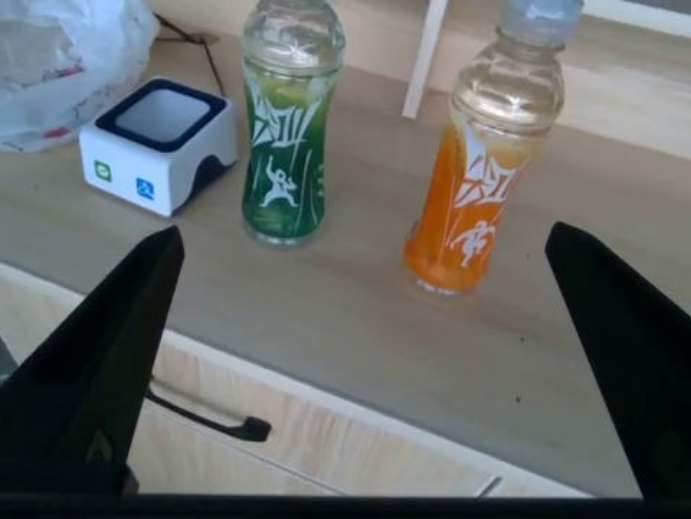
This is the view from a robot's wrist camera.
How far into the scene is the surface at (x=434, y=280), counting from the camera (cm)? 36.5 cm
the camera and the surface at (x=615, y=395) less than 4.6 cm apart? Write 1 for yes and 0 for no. 0
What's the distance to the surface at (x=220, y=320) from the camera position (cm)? 35.1 cm
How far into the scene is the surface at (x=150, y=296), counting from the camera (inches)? 3.9 in
